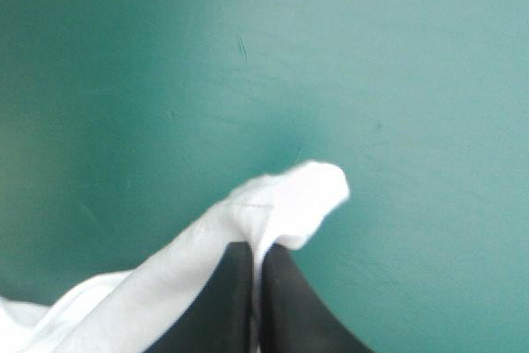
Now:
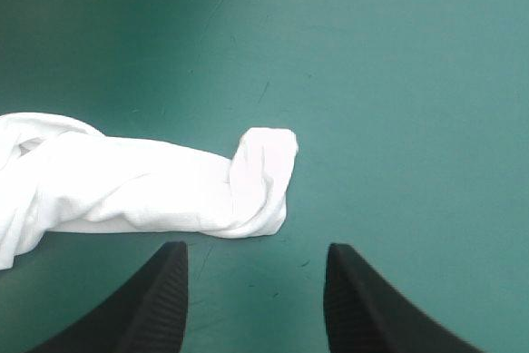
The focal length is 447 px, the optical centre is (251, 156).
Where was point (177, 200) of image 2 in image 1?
hidden
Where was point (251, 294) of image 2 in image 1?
out of view
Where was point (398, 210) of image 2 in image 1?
out of view
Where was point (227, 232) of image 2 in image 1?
out of view
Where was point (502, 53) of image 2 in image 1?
out of view
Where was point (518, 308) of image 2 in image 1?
out of view
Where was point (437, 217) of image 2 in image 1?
out of view
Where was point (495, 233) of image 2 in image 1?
out of view
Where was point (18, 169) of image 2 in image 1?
out of view
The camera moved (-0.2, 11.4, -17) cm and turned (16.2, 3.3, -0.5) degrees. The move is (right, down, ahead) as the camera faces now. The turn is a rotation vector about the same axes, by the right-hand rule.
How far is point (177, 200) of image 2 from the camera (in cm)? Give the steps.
In image 1: hidden, so can't triangulate
Estimated depth ≈ 34.9 cm
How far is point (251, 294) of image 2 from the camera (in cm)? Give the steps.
In image 1: out of view, so can't triangulate
Estimated depth ≈ 34.1 cm
